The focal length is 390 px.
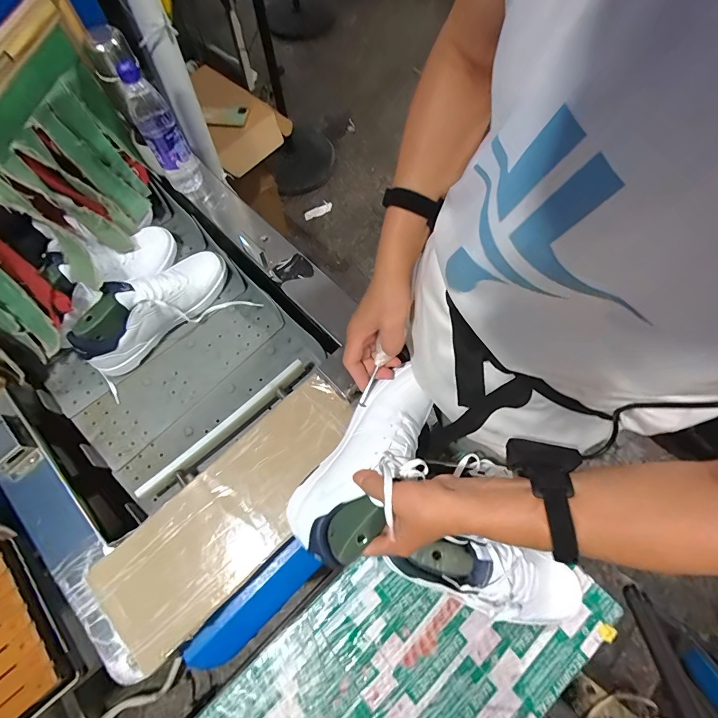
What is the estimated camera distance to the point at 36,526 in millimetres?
567

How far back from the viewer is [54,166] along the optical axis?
63.1 centimetres

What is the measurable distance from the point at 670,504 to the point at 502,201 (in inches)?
10.89

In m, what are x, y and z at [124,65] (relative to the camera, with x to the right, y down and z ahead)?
(-0.350, -0.439, 0.586)

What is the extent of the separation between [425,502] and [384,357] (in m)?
0.196

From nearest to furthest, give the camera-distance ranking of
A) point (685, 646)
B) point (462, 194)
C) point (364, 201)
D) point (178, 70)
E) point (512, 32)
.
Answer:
point (512, 32), point (462, 194), point (685, 646), point (178, 70), point (364, 201)

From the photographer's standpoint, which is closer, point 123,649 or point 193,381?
point 123,649

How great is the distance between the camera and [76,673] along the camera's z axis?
25.40 inches

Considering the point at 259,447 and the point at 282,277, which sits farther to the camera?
the point at 282,277

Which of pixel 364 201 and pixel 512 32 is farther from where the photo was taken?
pixel 364 201

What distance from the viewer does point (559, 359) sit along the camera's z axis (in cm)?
32.3

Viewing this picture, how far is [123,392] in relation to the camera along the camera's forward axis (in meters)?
0.686

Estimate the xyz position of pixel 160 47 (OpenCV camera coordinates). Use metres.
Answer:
(-0.399, -0.628, 0.790)

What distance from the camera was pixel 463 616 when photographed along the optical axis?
0.581 metres

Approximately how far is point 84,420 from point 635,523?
77.9 cm

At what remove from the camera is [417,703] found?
1.780 feet

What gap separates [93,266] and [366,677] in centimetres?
75.6

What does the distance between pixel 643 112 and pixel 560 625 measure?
0.648m

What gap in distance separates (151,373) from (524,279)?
644 millimetres

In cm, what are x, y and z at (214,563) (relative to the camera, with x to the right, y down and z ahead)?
(-20.0, 28.3, 54.2)

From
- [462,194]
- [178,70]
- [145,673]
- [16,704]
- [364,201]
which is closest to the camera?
[462,194]

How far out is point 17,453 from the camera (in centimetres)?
58.5

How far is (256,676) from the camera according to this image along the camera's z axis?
556 mm
